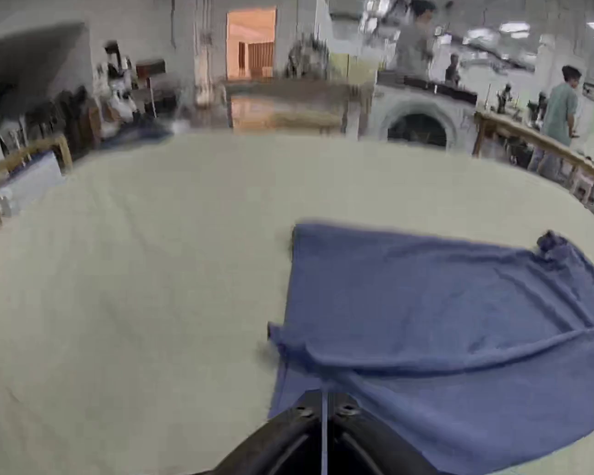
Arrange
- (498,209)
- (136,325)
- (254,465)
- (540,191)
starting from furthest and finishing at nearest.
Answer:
(540,191), (498,209), (136,325), (254,465)

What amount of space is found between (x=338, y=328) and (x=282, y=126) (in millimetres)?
1485

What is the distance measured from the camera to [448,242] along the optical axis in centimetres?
35.5

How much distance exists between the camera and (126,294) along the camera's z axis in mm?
259

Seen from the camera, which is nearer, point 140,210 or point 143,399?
point 143,399

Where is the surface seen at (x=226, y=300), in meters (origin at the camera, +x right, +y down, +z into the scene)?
(-0.074, 0.065, 0.264)

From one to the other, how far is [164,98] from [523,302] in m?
5.79

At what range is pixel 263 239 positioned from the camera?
0.35 metres

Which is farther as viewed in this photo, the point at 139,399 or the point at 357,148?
the point at 357,148

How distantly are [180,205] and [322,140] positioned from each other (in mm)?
522

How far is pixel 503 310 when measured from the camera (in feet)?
0.83

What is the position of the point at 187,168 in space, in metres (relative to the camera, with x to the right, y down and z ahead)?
(-0.250, -0.162, 0.558)

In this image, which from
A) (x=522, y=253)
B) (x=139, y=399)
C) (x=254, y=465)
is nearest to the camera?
(x=254, y=465)

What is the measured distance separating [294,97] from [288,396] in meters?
1.52

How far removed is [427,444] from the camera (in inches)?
5.86

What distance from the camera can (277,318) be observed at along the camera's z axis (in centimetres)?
24.9

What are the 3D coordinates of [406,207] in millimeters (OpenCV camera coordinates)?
(197, -58, 446)

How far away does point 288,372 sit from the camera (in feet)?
0.67

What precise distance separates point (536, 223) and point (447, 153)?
0.46m

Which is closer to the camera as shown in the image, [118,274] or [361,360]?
[361,360]

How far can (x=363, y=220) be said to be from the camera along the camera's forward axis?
40.0 cm

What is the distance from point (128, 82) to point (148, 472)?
4101 mm

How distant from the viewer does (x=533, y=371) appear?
0.604 feet
